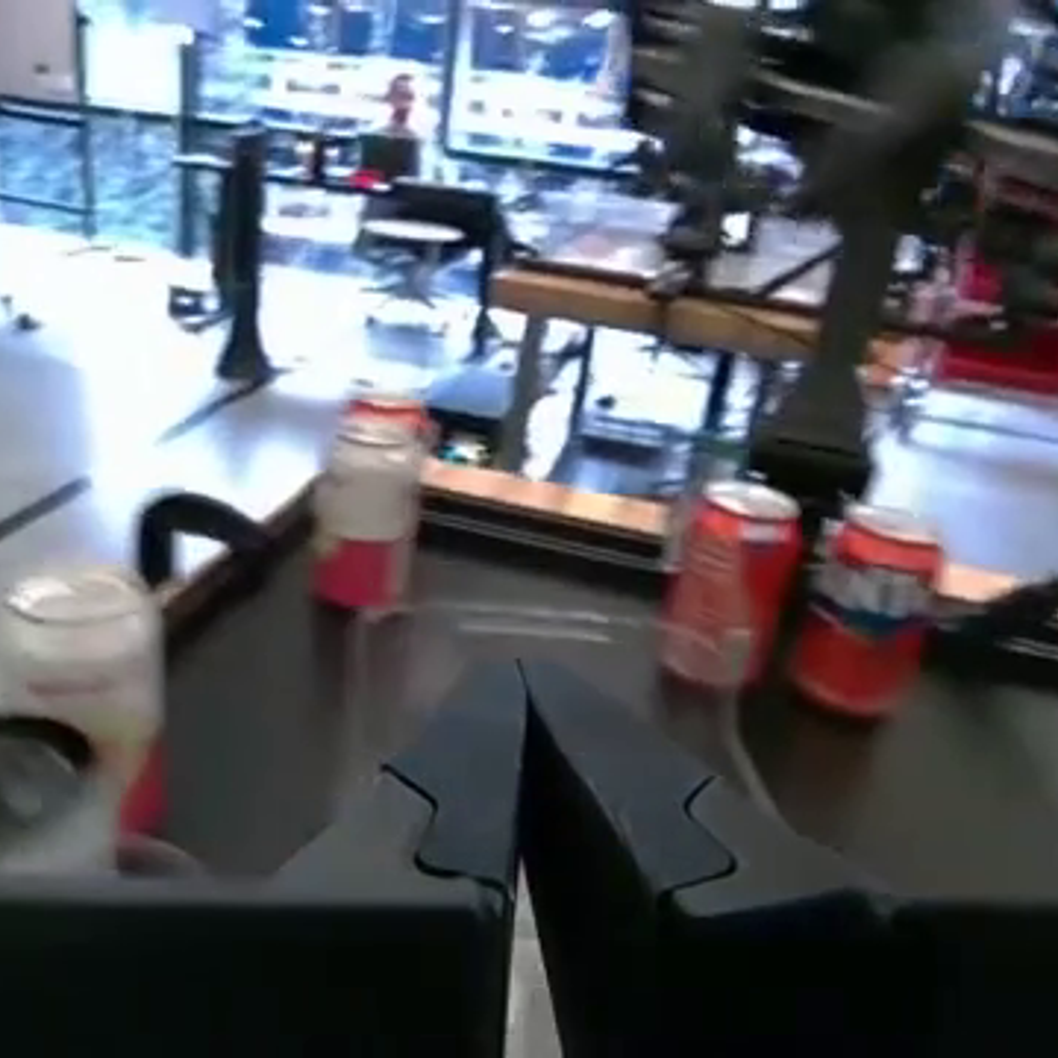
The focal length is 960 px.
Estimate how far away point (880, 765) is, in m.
0.551
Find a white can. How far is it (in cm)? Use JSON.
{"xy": [83, 630], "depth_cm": 38.6}
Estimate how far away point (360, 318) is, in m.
4.091
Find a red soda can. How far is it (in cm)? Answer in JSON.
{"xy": [874, 589], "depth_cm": 56.0}
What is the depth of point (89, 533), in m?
2.709
